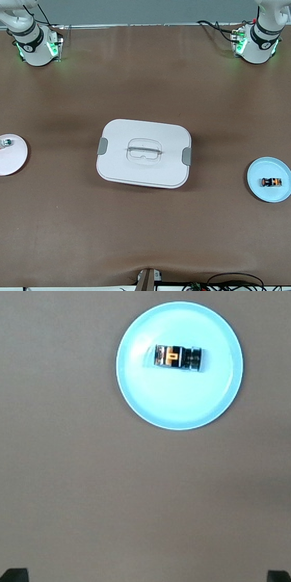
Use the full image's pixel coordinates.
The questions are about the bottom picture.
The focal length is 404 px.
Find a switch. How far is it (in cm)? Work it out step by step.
Pixel: (180, 357)
Edge pixels: (154, 354), (199, 360)
Apparent span = sqrt((199 - 154)^2 + (360 - 354)^2) = 45 px
Actual span ≈ 6.6 cm
Depth = focal length * actual span / apparent span = 404 * 6.6 / 45 = 59.3 cm
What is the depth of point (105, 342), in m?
0.61
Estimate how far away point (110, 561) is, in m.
0.67
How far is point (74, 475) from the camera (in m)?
0.65
